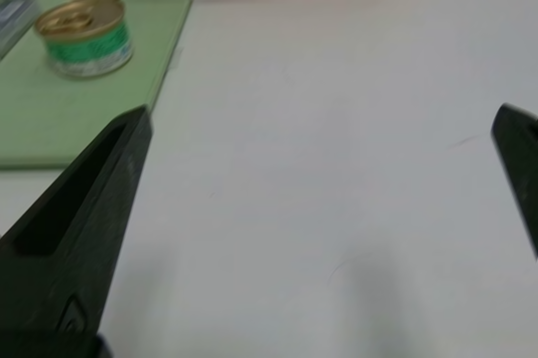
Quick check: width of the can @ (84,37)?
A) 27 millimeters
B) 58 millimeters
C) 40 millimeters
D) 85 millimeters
B
